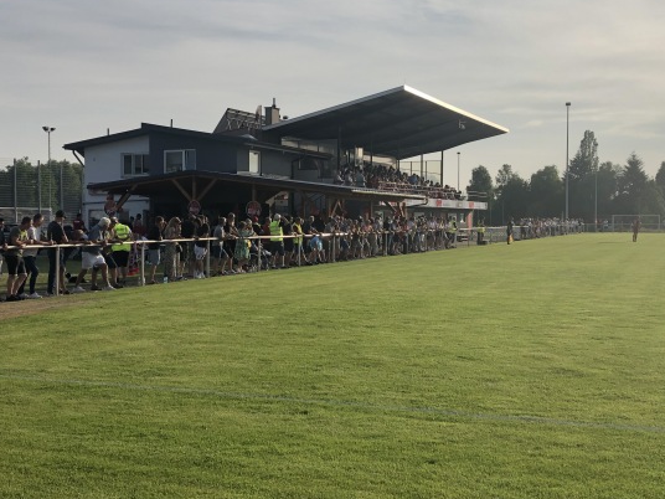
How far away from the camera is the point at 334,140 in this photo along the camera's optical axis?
49.2 meters

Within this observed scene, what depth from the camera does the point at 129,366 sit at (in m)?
8.33

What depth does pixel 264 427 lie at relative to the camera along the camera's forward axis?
5912 mm

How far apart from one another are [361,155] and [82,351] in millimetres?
46571

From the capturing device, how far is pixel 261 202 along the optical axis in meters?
34.3

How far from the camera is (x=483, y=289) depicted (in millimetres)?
17228

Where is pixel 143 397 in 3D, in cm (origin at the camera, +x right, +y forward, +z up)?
(-169, 689, -133)

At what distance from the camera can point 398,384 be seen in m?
7.42

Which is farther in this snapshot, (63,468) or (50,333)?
(50,333)

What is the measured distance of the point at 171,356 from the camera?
890 cm

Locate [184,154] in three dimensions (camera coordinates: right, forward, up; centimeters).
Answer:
(-765, 3961, 490)

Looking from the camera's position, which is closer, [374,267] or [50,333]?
[50,333]

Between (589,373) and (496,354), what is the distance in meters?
1.28

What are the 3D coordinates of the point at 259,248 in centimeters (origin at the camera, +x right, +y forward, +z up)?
(-226, 2399, 2)

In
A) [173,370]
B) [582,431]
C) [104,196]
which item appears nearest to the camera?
[582,431]

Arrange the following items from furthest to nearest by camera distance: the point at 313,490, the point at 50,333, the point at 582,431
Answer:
1. the point at 50,333
2. the point at 582,431
3. the point at 313,490

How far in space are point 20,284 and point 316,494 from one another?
1289 cm

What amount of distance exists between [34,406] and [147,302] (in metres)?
8.25

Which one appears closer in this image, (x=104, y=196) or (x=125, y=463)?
(x=125, y=463)

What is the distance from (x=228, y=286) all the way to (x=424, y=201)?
103 feet

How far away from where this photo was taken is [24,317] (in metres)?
12.7

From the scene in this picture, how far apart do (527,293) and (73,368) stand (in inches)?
423

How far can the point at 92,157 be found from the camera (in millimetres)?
42234
